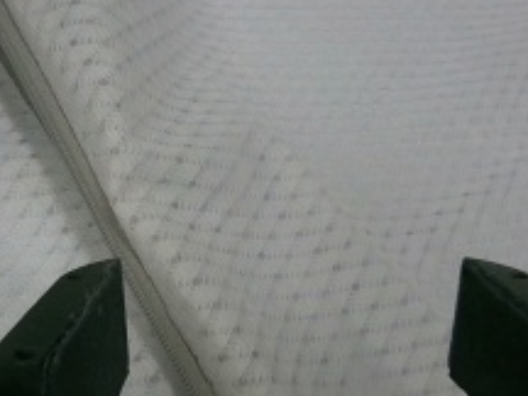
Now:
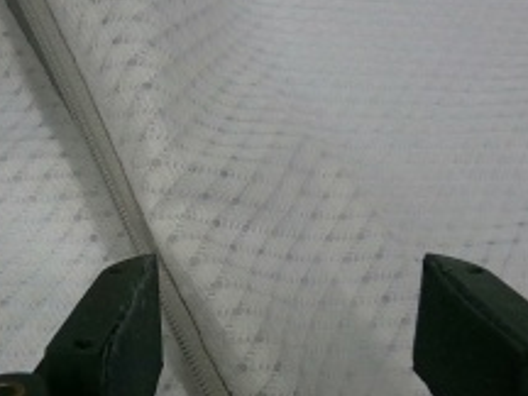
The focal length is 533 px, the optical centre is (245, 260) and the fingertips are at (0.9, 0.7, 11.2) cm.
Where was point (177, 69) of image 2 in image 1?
[131, 67]
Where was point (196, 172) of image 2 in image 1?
[153, 159]
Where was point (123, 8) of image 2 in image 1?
[77, 12]
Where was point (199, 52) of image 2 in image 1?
[153, 51]
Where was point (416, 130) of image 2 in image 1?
[364, 114]
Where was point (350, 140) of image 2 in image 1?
[301, 126]
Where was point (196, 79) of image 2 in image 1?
[151, 76]
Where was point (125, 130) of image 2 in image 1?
[86, 124]
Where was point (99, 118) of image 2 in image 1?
[63, 116]
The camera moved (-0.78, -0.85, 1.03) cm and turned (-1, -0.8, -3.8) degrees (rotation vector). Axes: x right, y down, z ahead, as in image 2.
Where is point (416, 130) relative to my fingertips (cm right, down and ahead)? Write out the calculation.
Same point in image 1: (364, 114)
Lens distortion: small
Corrected for the turn = (364, 114) rotated by (1, 0.8, 3.8) degrees = (382, 112)
Shift in x = 382 - 416 = -34 px
Pixels from centre = 382 - 245 = 137 px
Depth = (focal length * move right - pixels from centre * move ahead) / shift = (533 * (-0.78) - 137 * 1.03) / (-34) = (-415.74 - 141.11) / (-34) = -556.85 / (-34) = 16.4 cm
Right of the camera = (x - centre x) * depth / focal length = (416 - 245) * 16.4 / 533 = 5.3 cm
Down from the camera = (y - centre y) * depth / focal length = (130 - 260) * 16.4 / 533 = -4.0 cm
Offset = (right, down, depth) - fingertips = (5.3, -4.0, 16.4) - (0.9, 0.7, 11.2) = (4.4, -4.7, 5.2) cm
Between the fingers? no
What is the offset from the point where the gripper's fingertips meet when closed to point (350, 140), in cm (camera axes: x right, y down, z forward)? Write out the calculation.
Same point in image 1: (301, 126)
Lens distortion: small
Corrected for the turn = (301, 126) rotated by (1, 0.8, 3.8) degrees = (318, 120)
Shift in x = 318 - 350 = -32 px
Pixels from centre = 318 - 245 = 73 px
Depth = (focal length * move right - pixels from centre * move ahead) / shift = (533 * (-0.78) - 73 * 1.03) / (-32) = (-415.74 - 75.19) / (-32) = -490.93 / (-32) = 15.3 cm
Right of the camera = (x - centre x) * depth / focal length = (350 - 245) * 15.3 / 533 = 3.0 cm
Down from the camera = (y - centre y) * depth / focal length = (140 - 260) * 15.3 / 533 = -3.4 cm
Offset = (right, down, depth) - fingertips = (3.0, -3.4, 15.3) - (0.9, 0.7, 11.2) = (2.1, -4.1, 4.1) cm
Between the fingers? no
